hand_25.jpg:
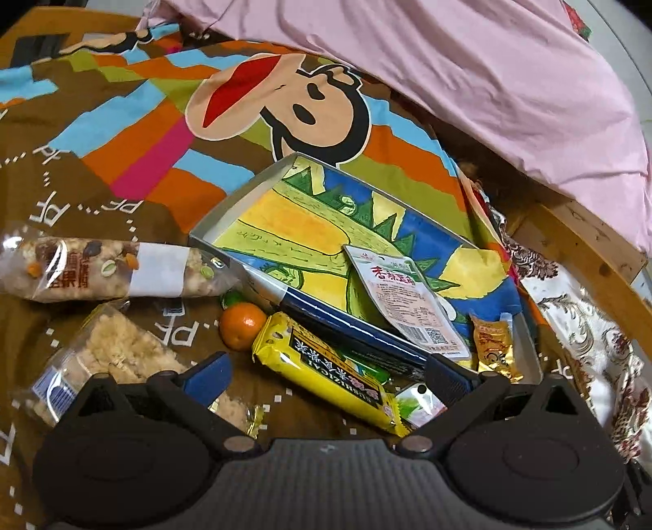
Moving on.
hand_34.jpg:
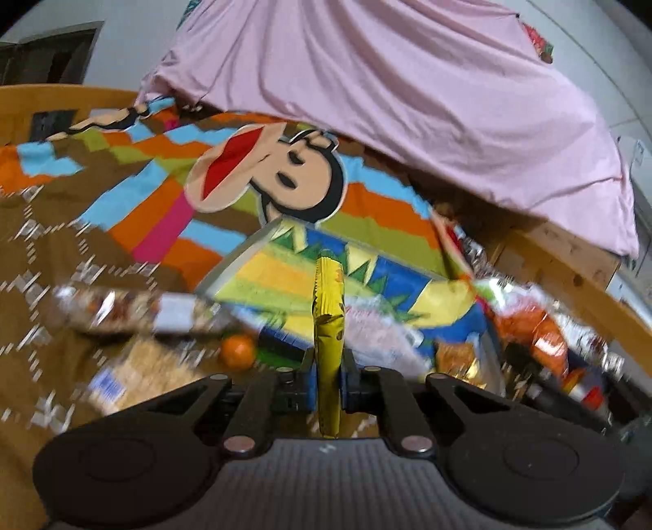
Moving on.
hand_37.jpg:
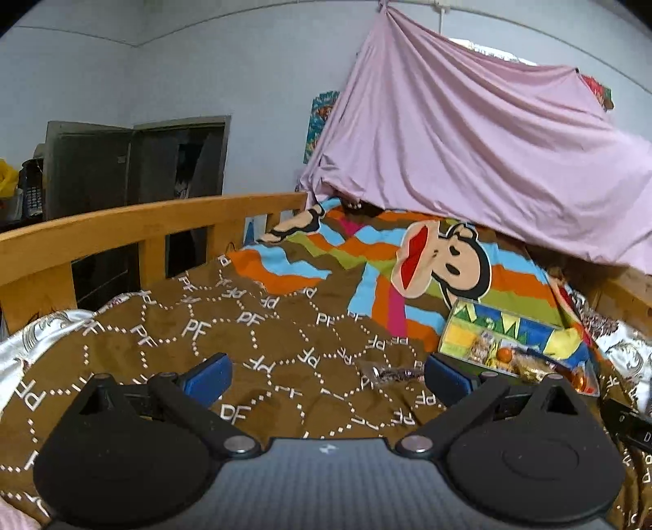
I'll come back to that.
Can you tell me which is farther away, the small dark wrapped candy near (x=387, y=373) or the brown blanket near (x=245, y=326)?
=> the small dark wrapped candy
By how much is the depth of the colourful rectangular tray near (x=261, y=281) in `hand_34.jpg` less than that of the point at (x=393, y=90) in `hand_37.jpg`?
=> 62.6cm
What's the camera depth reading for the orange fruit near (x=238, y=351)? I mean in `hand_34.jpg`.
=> 25.0cm
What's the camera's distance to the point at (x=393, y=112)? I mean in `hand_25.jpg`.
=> 52.3cm
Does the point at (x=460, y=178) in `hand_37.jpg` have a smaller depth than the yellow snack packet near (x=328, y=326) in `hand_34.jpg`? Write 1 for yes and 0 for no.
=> 0
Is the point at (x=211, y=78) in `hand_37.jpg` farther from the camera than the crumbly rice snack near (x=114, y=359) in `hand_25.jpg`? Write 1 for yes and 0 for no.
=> 1
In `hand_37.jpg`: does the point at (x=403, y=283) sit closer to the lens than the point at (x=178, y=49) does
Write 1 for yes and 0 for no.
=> 1
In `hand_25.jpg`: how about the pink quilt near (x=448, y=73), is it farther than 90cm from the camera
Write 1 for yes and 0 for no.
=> 0
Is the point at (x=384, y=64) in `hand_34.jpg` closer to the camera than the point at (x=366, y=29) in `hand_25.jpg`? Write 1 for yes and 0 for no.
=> 0
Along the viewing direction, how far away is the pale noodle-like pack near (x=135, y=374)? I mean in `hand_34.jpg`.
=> 16.7cm
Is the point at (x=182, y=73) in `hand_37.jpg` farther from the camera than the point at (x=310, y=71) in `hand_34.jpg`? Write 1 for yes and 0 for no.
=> 1
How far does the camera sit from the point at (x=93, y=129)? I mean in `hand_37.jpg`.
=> 121.2cm
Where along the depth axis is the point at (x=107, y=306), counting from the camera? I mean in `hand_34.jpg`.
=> 17.4cm
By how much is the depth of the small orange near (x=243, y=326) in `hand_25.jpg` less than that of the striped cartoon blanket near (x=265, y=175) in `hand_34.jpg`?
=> 34.3cm
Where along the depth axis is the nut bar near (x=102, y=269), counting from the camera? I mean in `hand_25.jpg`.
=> 11.8cm
